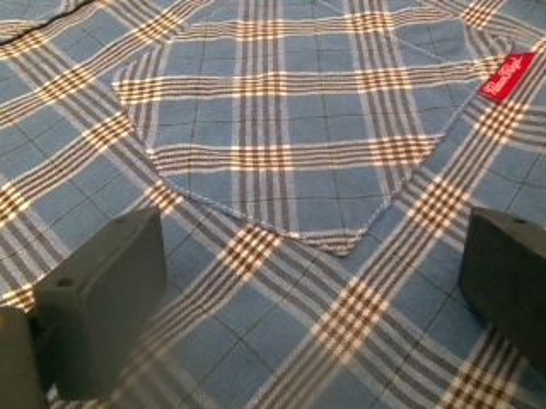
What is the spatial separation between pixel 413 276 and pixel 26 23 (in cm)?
25.3

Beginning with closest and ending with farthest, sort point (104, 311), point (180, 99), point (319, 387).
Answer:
1. point (104, 311)
2. point (319, 387)
3. point (180, 99)

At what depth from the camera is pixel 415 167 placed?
0.526ft

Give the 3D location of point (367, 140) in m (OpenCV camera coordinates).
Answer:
(0.043, -0.029, 0.168)

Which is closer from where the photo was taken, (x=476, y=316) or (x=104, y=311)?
(x=104, y=311)

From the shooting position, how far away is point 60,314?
0.07 meters

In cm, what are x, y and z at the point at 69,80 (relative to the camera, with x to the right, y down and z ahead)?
(-10.7, -6.5, 19.4)

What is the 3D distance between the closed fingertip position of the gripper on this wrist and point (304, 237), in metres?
0.03

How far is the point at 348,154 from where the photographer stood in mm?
165

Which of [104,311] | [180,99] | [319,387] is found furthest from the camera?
[180,99]

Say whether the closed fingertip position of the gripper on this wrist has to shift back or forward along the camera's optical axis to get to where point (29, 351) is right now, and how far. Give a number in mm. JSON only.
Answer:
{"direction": "back", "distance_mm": 56}

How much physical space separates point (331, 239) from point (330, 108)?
6.9cm

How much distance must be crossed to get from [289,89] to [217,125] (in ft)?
0.14

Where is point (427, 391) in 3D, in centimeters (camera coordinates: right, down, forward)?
(4.9, 6.0, 11.7)

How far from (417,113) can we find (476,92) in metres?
0.03

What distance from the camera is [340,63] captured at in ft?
0.63

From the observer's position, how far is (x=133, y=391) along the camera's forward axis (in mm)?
121

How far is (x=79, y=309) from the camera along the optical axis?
0.07 m

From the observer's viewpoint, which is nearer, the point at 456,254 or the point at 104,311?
the point at 104,311

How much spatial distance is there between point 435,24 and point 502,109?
0.07m

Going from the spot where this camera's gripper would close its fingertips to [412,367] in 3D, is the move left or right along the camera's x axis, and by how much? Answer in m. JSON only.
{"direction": "right", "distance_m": 0.035}

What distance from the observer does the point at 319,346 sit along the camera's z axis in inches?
4.94

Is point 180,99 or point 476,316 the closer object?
point 476,316

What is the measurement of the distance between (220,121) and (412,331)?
0.12m

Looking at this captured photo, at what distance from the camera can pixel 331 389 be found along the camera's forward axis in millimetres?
119

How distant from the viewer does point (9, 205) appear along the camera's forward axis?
159mm

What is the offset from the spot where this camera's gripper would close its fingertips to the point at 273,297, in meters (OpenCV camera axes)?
(-0.010, 0.027, 0.023)
